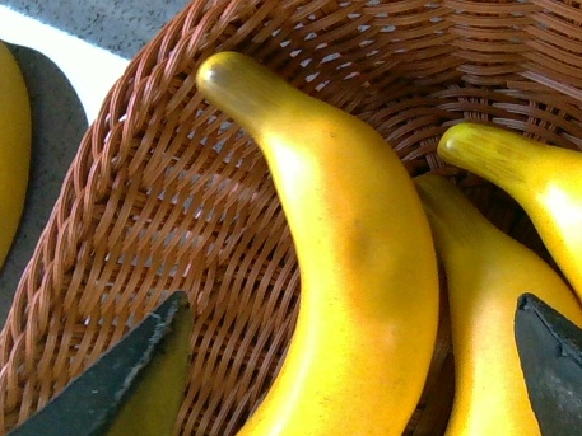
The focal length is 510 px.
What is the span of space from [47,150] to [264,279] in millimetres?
134

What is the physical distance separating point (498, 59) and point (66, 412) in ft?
0.479

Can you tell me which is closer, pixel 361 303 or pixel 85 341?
pixel 361 303

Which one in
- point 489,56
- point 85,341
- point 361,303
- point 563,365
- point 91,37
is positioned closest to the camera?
point 563,365

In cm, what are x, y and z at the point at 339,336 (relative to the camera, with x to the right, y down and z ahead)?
(1.2, 2.9, 12.7)

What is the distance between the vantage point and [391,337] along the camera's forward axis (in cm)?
12.6

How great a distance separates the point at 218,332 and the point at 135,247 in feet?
0.166

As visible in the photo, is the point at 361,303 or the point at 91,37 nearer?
the point at 361,303

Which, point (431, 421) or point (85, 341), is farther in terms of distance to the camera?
point (85, 341)

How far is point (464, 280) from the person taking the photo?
0.470ft

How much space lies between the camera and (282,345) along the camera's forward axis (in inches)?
7.80

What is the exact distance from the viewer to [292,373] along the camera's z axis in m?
0.133

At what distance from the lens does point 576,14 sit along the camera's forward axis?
0.125 meters

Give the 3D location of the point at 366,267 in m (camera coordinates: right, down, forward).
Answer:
(0.019, 0.012, 0.127)

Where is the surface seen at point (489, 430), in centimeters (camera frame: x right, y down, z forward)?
(5.2, 5.5, 13.1)

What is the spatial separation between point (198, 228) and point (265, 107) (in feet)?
0.210

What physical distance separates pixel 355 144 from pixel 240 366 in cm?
10.8

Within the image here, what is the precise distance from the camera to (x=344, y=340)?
126mm

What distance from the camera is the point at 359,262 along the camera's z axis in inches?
5.00

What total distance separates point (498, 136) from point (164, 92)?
0.099 m

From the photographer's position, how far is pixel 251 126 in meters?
0.145

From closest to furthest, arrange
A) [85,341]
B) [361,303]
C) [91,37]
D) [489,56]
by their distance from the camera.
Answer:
[361,303] < [489,56] < [85,341] < [91,37]

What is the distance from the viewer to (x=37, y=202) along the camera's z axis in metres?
0.253
